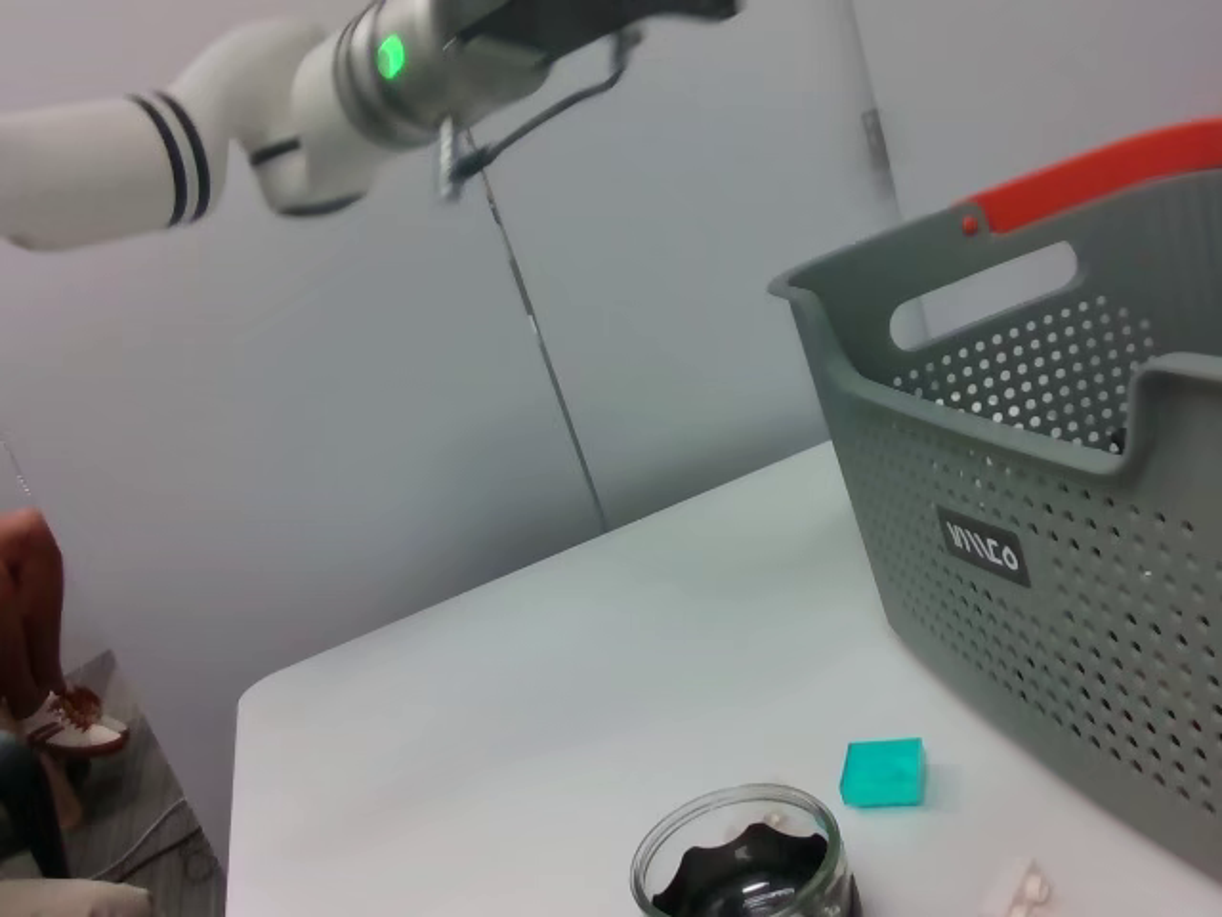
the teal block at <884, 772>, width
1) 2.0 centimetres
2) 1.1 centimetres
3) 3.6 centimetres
3)
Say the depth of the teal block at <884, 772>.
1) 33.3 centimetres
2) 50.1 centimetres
2)
